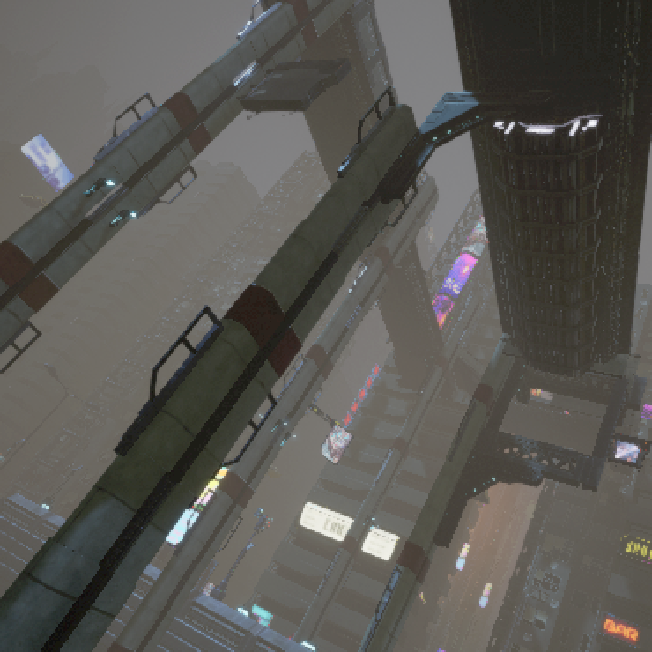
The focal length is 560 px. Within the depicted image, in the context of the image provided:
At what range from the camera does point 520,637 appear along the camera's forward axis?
39.9m

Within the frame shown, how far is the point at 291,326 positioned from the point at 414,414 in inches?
1368

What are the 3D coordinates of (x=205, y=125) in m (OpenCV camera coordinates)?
(-4.77, -8.12, 24.76)

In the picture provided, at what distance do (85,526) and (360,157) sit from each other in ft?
37.2

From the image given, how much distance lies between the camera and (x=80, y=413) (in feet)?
252

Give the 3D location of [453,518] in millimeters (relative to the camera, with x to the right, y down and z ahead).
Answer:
(6033, 9067, 25191)

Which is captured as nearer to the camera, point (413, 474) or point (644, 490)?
point (644, 490)

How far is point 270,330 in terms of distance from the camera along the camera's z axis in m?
13.7

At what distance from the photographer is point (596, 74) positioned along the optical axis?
1565 cm

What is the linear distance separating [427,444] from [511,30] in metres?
44.0

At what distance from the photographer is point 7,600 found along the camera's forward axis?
32.8 ft

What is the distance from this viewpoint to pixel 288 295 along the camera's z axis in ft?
46.2

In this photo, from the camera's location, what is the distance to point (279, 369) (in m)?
14.2

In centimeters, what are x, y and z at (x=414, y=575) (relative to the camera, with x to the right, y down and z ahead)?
(396, 1098, 2365)

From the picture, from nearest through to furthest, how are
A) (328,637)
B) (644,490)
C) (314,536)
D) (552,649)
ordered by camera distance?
(552,649) → (644,490) → (328,637) → (314,536)

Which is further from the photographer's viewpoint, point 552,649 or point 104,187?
point 552,649

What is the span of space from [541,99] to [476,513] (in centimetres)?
5700

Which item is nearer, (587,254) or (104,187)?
(587,254)

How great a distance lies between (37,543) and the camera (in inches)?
1901

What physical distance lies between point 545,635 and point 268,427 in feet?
90.7

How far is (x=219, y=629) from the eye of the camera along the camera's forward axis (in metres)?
38.0

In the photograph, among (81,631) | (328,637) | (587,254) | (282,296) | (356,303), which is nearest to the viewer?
(81,631)

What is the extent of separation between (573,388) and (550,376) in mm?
1633
